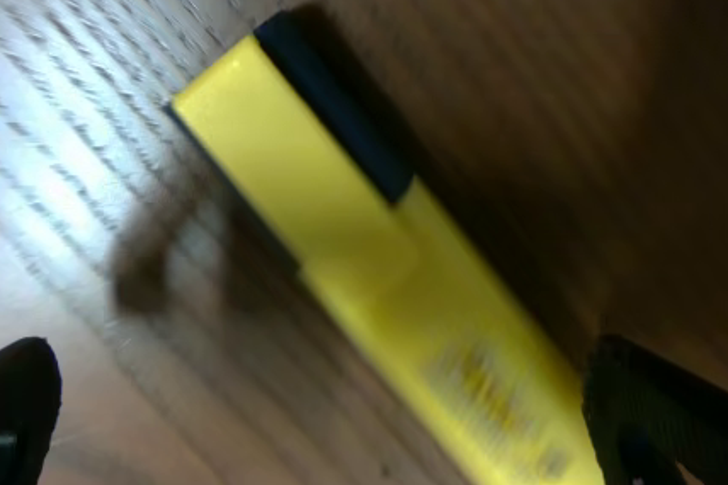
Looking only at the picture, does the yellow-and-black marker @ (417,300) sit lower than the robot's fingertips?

No

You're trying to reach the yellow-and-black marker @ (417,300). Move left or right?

Right

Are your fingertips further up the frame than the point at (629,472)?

Yes

